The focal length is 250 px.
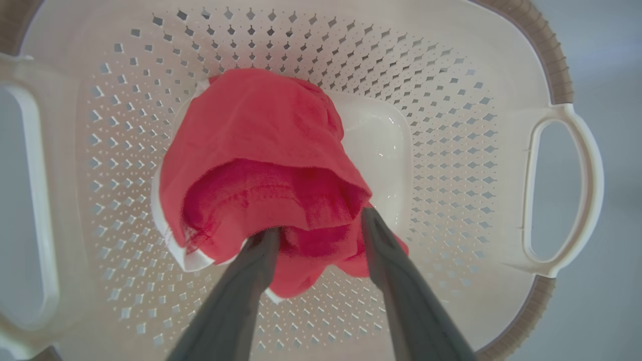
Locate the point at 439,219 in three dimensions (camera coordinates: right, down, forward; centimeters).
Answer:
(9.4, 3.7, 19.3)

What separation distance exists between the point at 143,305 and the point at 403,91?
25.3cm

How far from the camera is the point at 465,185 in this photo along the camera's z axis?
177mm

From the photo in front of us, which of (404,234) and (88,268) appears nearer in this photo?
(88,268)

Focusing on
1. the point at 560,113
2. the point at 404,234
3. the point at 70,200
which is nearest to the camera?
the point at 560,113

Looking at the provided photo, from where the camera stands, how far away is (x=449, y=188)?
18.8 centimetres

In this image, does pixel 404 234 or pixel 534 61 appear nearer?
pixel 534 61

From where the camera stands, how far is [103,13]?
117mm

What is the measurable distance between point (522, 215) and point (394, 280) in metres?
0.126

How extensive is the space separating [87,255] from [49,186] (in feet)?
0.171

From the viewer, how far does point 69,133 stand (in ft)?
0.479

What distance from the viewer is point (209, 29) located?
0.150m

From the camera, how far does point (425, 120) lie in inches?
7.75

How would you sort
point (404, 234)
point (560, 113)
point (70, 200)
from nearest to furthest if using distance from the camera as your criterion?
1. point (560, 113)
2. point (70, 200)
3. point (404, 234)

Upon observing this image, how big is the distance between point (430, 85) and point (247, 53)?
138 millimetres

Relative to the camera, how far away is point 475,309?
15.8 cm

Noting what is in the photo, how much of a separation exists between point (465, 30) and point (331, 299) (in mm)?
205

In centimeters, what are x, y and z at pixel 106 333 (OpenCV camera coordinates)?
(-13.1, 9.8, 14.0)

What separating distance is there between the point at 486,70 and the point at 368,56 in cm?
7.9

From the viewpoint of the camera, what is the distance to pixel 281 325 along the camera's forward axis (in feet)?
0.571

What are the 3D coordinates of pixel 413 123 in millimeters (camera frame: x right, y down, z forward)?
(79, -43, 209)

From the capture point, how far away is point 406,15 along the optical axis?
0.457 feet

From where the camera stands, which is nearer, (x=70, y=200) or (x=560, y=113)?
(x=560, y=113)
